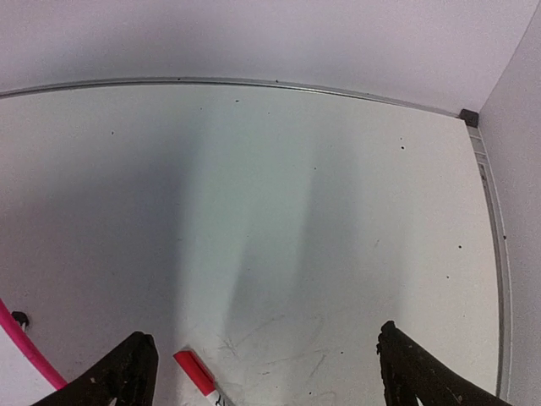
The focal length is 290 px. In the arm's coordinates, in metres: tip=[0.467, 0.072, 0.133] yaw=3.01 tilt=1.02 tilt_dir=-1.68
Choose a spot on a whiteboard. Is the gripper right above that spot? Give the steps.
Whiteboard: at (250, 226)
Spot straight below the gripper: (273, 357)
Gap right in the image ≈ -0.020 m
Gap up in the image ≈ 0.117 m
Image right, in the arm's axes = (cos(yaw), sin(yaw)) = (cos(3.01), sin(3.01)) = (-0.991, 0.131)
Image up, in the arm's axes = (-sin(yaw), cos(yaw)) = (-0.131, -0.991)
Move = gap right × image right + gap up × image up = -0.020 × (-0.991, 0.131) + 0.117 × (-0.131, -0.991) = (0.004, -0.119) m
Target = tip + move = (0.467, 0.072) + (0.004, -0.119) = (0.471, -0.047) m
Distance to move = √(0.004² + (-0.119)²) = 0.119 m
Lined up (within 0.02 m)? 0.119 ≥ 0.02, so no
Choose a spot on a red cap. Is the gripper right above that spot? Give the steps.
Red cap: at (187, 359)
Spot straight below the gripper: (273, 357)
Gap right in the image ≈ -0.069 m
Gap up in the image ≈ -0.004 m
Image right, in the arm's axes = (cos(yaw), sin(yaw)) = (cos(3.01), sin(3.01)) = (-0.991, 0.131)
Image up, in the arm's axes = (-sin(yaw), cos(yaw)) = (-0.131, -0.991)
Move = gap right × image right + gap up × image up = -0.069 × (-0.991, 0.131) + (-0.004) × (-0.131, -0.991) = (0.069, -0.005) m
Target = tip + move = (0.467, 0.072) + (0.069, -0.005) = (0.536, 0.067) m
Distance to move = √(0.069² + (-0.005)²) = 0.069 m
Lined up (within 0.02 m)? 0.069 ≥ 0.02, so no
